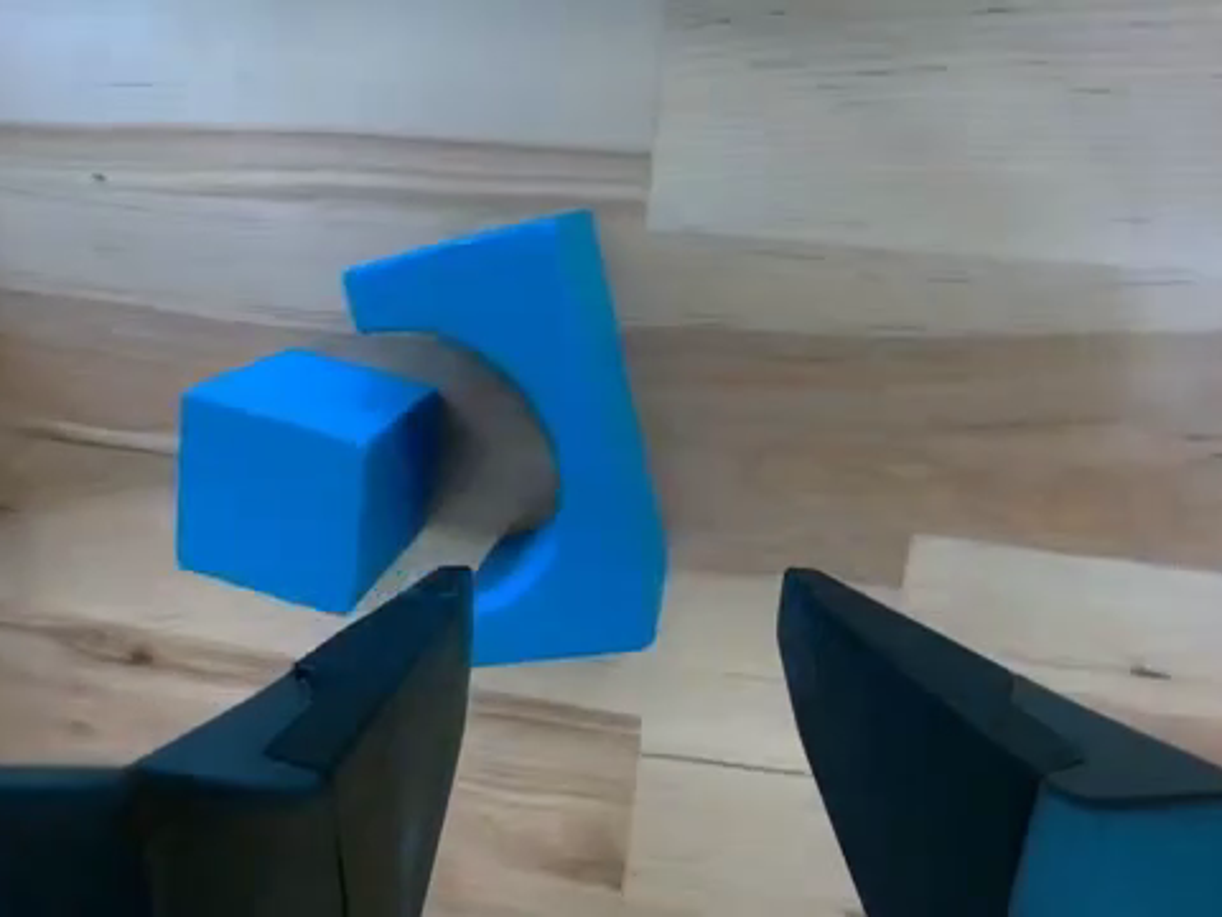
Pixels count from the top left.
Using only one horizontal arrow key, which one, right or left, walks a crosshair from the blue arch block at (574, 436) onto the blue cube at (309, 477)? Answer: left
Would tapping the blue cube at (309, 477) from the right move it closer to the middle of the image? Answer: no
